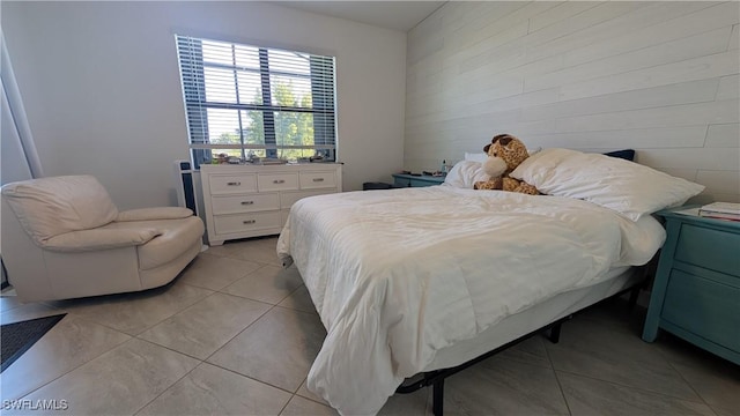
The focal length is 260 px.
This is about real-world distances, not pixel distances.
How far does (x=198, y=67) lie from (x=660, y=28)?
12.4ft

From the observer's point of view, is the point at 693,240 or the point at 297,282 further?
the point at 297,282

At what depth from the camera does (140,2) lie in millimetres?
2527

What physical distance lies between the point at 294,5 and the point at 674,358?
4.20 metres

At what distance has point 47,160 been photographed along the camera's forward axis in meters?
2.45

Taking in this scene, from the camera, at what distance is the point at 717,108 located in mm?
1336

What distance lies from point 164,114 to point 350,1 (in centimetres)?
236

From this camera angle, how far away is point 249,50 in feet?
9.89

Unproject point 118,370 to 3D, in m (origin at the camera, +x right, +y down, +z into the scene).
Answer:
(-1.12, 0.73, 1.18)

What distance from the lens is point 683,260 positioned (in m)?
1.23

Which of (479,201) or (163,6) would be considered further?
(163,6)

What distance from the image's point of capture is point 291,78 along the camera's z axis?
3262 mm

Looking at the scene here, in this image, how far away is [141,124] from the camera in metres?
2.69

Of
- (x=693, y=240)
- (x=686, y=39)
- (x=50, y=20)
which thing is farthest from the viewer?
(x=50, y=20)

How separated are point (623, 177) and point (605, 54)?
3.15 feet

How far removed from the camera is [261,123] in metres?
3.20

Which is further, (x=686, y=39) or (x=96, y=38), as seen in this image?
(x=96, y=38)

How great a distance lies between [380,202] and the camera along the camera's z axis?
160 cm

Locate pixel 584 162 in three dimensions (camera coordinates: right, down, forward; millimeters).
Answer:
(1259, -268, 1555)

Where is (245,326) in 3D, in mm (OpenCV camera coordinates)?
(-699, 667, 1490)

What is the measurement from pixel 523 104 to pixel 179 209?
311cm

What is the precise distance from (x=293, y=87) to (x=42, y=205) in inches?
97.5

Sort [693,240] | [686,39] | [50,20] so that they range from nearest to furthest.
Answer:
[693,240]
[686,39]
[50,20]
